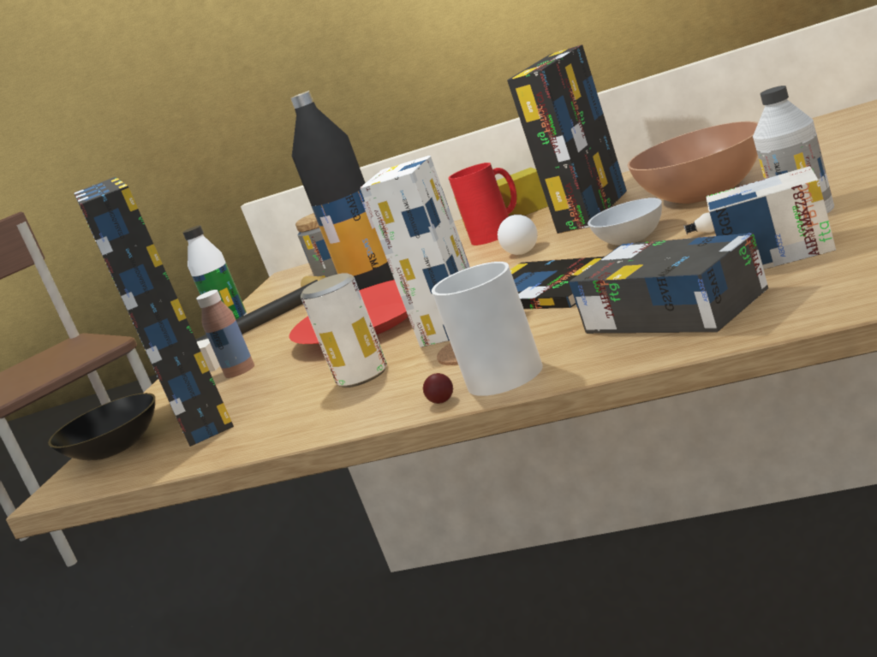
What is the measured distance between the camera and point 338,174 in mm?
1616

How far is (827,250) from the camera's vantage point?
3.889 feet

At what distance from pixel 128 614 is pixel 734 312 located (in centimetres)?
184.9

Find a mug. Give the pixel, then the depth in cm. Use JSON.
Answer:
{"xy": [487, 328], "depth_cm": 111.2}

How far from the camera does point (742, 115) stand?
179.5cm

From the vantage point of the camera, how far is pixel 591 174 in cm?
163.8

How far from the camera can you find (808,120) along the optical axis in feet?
4.220

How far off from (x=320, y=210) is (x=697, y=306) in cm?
71.1

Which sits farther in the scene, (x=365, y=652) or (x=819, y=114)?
(x=365, y=652)

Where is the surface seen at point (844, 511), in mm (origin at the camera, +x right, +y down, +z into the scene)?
(702, 317, 1931)

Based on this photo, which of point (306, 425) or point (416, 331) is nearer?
point (306, 425)

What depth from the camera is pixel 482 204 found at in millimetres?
1716

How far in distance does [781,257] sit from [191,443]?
0.699m

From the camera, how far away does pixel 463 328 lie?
3.667 ft

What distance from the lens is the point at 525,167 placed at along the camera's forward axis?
190.7cm

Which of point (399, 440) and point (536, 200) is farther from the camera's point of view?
point (536, 200)

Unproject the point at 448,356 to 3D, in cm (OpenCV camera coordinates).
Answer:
(1.1, 3.2, 128.4)

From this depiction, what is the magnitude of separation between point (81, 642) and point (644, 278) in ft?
6.014

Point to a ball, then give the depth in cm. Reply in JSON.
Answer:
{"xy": [438, 387], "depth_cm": 114.6}
